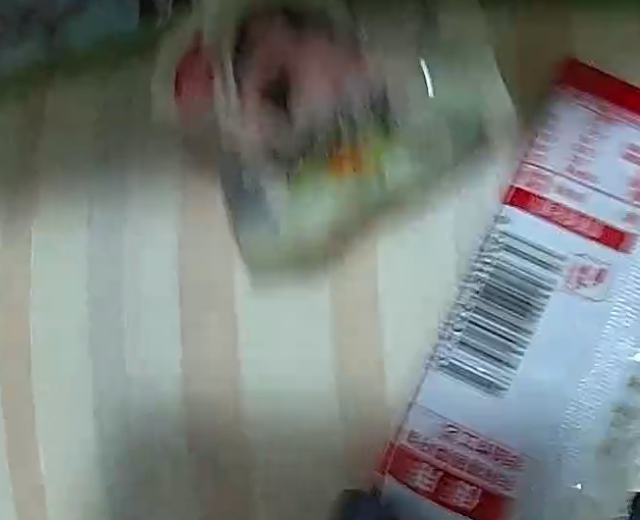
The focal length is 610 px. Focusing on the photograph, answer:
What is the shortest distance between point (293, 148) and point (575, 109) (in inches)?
2.31

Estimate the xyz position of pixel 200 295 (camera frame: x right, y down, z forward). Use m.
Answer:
(-0.027, 0.007, 0.133)

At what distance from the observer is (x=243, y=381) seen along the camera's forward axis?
0.128 m

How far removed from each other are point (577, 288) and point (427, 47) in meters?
0.061

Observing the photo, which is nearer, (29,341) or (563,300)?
(563,300)

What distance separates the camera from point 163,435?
0.428 feet

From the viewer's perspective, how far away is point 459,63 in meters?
0.123

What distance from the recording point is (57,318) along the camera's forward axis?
0.465ft

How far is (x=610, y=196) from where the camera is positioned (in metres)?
0.109

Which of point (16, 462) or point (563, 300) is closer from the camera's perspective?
point (563, 300)

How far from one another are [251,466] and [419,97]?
0.277 feet

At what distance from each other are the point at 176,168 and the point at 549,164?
0.084m

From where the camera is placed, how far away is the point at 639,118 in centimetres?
11.1

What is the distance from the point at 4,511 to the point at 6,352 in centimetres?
4.1

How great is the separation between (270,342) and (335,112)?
0.162 feet

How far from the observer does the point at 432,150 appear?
0.401 feet

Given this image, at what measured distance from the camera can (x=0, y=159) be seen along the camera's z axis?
0.513ft

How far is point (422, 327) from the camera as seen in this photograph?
12.1 centimetres

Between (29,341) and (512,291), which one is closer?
(512,291)

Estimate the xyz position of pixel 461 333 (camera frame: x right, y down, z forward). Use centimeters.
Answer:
(2.7, 1.4, 11.4)

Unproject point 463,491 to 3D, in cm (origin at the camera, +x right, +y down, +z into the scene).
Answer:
(2.6, 4.4, 10.7)
